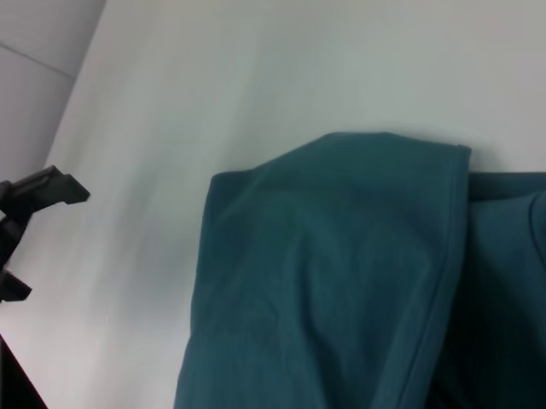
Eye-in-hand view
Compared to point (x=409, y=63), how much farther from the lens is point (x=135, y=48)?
Around 0.34 metres, I think.
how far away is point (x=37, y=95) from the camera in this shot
0.82 metres.
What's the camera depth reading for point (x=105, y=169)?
0.62 metres or so.
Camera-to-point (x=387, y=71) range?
Around 0.34 metres.
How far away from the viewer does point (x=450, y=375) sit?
It's 0.24 metres away.
